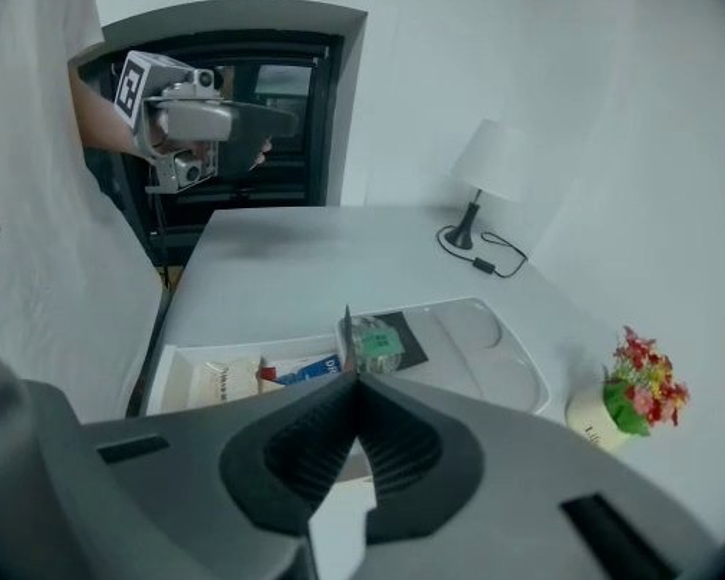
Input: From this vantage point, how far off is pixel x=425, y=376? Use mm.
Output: 239 mm
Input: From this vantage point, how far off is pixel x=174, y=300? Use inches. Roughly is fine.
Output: 13 in
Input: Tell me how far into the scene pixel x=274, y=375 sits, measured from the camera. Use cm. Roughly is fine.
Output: 27 cm
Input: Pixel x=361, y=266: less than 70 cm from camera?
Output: yes
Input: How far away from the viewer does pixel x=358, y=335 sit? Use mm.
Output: 263 mm
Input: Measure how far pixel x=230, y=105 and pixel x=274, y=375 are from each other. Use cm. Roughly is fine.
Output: 33 cm
